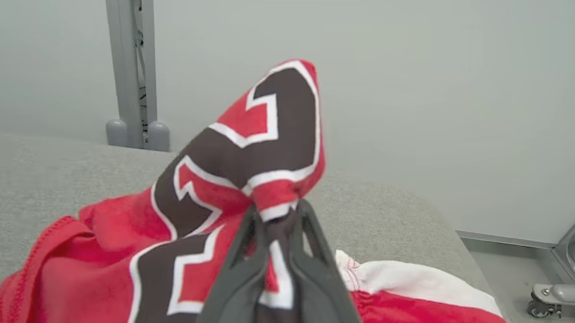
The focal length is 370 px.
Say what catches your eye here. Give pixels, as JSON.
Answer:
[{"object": "white band", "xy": [427, 284]}]

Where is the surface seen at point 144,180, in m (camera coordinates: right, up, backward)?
(-0.149, -0.020, -0.373)

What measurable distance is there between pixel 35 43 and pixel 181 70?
0.765 ft

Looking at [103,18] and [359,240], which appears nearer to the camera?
[359,240]

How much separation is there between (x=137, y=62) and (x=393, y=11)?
418 mm

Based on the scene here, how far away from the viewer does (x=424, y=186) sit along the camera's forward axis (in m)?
0.747

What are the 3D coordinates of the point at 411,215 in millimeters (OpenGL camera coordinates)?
(139, -61, -415)

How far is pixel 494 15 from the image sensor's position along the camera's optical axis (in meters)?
0.574

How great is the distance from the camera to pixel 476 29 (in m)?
0.585

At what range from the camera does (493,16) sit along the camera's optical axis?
1.886ft

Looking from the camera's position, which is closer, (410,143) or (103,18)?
(103,18)

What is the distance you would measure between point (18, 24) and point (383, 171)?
675 mm

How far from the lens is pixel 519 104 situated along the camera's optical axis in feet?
2.133

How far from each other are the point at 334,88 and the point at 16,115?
22.44 inches

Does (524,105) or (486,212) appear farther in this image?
(486,212)

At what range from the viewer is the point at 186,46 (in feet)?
1.955

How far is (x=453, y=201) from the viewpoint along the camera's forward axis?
2.514 ft

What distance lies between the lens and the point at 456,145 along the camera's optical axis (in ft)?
2.280
